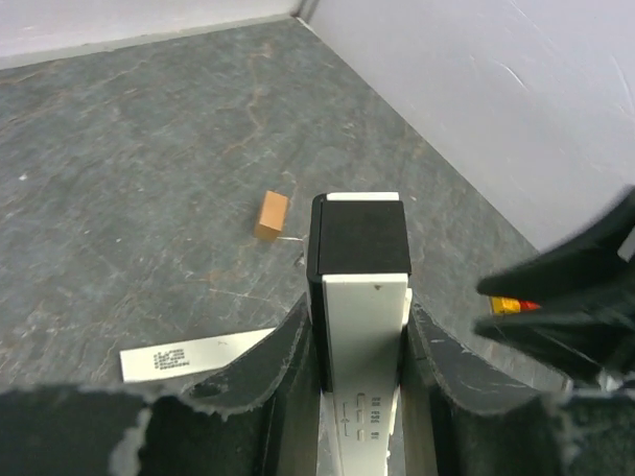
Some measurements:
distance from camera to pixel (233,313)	44.1 cm
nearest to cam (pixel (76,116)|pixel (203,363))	Pixel (203,363)
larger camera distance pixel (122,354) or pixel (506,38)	Pixel (506,38)
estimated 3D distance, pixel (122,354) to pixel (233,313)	10.1 cm
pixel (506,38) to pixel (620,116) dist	20.5 cm
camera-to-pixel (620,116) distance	60.7 cm
